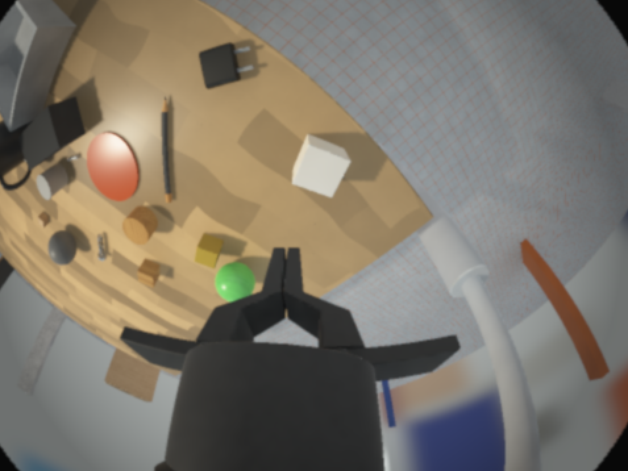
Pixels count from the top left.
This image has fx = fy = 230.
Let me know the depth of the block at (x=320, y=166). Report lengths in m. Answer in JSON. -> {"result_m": 0.198}
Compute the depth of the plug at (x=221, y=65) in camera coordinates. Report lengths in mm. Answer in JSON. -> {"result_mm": 153}
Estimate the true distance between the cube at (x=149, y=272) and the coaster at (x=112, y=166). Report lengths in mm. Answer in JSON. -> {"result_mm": 174}
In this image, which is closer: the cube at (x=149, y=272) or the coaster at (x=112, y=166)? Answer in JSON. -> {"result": "coaster"}
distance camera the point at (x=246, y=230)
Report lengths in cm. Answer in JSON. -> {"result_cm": 28.7}
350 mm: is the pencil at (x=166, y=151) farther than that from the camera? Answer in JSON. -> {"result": false}
